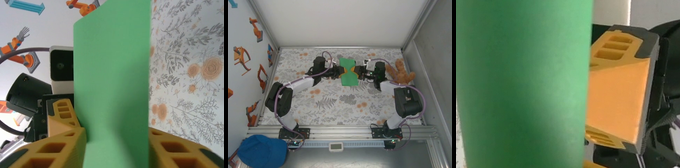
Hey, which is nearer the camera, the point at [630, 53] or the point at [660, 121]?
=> the point at [630, 53]
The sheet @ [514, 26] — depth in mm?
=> roughly 41 millimetres
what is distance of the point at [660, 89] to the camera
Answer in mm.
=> roughly 184 millimetres
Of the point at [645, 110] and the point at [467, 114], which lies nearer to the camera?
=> the point at [467, 114]
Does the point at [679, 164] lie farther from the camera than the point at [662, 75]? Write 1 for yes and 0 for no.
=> 1
